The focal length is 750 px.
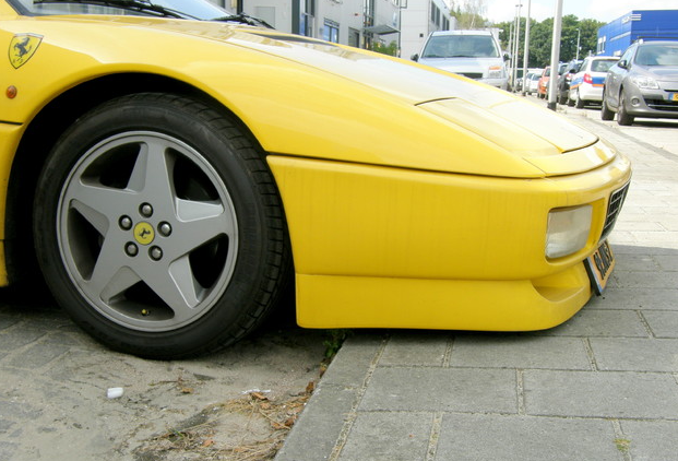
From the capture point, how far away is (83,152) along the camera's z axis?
2299mm

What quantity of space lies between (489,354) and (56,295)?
1381 mm

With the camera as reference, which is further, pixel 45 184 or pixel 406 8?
pixel 406 8

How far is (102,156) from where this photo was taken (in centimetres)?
230

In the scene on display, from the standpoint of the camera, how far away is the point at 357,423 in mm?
1793

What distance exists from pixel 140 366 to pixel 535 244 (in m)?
1.26

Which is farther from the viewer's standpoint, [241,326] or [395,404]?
[241,326]

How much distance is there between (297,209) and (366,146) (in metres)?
0.26

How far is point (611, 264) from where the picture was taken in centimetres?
290

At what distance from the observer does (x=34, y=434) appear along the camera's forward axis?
6.39 feet

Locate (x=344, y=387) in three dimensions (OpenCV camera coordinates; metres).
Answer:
(0.01, 0.42, 2.00)

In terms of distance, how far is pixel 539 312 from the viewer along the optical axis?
2.23m

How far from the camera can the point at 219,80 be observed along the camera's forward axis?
2.18 m

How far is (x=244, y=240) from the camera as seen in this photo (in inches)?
86.1

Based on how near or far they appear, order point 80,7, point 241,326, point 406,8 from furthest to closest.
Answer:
point 406,8, point 80,7, point 241,326

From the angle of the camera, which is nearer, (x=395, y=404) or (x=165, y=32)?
(x=395, y=404)

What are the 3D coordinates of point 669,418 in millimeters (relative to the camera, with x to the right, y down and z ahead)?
(768, 437, 1745)

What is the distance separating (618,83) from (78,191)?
13340 mm

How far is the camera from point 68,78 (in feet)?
7.44

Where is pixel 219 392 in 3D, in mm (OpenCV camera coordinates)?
(-353, 481, 2226)

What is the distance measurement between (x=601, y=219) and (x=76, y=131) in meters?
1.62

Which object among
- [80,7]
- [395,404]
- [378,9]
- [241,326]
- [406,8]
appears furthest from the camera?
[406,8]

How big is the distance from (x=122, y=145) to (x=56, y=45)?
38cm
